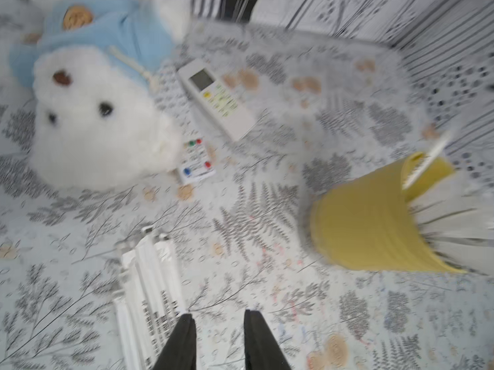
> When the plush bear is moved to the long white remote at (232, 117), does it go right or left in the photo?
A) left
B) right
B
> In this frame, does nudging the yellow cup right put more distance between it and the gripper?
A) Yes
B) No
A
> If the robot picked up the plush bear and set it down at the long white remote, would the object move farther from the camera or closer to the camera?
A) closer
B) farther
B
> Considering only down and up in the image, which one backs the gripper off from the long white remote?
A) down
B) up
A
> Quick one: down or up in the image to get the gripper clear of the plush bear?
A) down
B) up
A
> can you tell me if the yellow cup is down or up from the long white remote in the picture?
A) up
B) down
B
